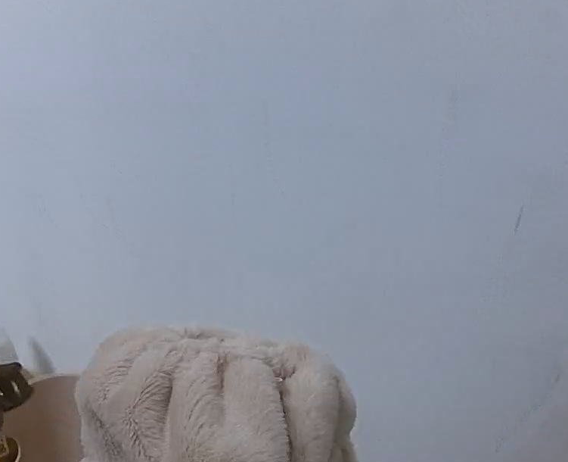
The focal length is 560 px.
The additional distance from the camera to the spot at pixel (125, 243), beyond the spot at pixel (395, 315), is seven centimetres.
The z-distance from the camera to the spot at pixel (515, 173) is twenty-eight centimetres.
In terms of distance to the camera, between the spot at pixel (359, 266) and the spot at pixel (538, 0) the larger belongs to the spot at pixel (359, 266).
